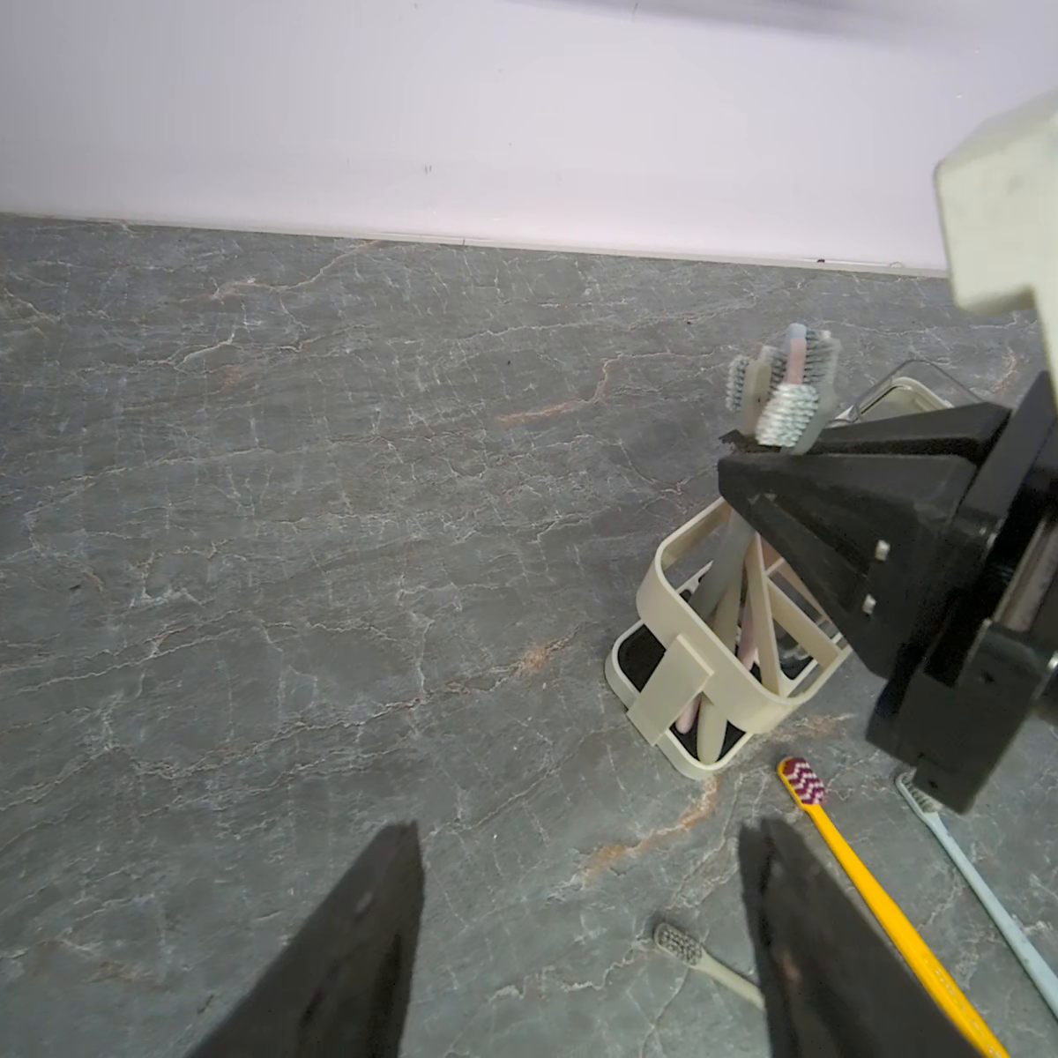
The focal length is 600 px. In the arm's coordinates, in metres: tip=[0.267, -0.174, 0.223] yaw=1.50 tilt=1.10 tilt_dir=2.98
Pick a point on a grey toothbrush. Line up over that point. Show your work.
Grey toothbrush: pixel (673, 942)
Where the gripper would land: (493, 936)
Gap right in the image ≈ 0.081 m
Gap up in the image ≈ -0.001 m
Image right, in the arm's axes = (cos(yaw), sin(yaw)) = (cos(1.50), sin(1.50)) = (0.071, 0.997)
Image up, in the arm's axes = (-sin(yaw), cos(yaw)) = (-0.997, 0.071)
Move = gap right · image right + gap up · image up = 0.081 · (0.071, 0.997) + (-0.001) · (-0.997, 0.071) = (0.007, 0.081) m
New position = tip + move = (0.267, -0.174) + (0.007, 0.081) = (0.274, -0.093) m
Distance to move = √(0.007² + 0.081²) = 0.081 m
Lined up before moving (within 0.02 m)? 0.081 ≥ 0.02, so no
